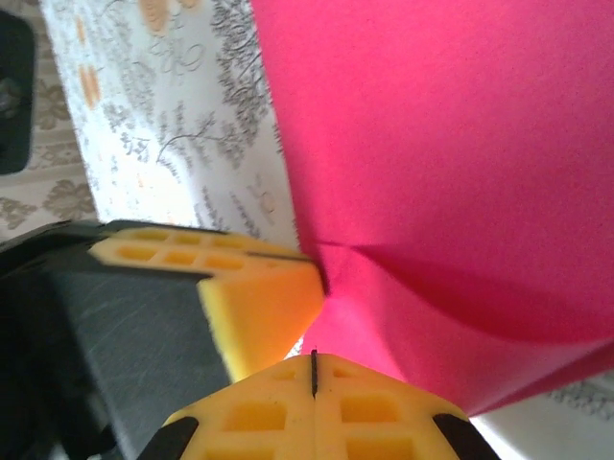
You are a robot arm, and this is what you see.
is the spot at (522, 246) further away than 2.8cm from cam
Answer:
Yep.
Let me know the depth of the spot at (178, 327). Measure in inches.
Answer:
Approximately 3.4in.
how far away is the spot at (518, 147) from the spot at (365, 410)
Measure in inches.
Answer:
I'd say 2.2in.
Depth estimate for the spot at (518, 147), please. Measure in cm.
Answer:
I'd say 6.2cm.
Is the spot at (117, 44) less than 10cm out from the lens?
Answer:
Nope.
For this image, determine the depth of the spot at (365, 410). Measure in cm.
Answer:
7.1cm, roughly.
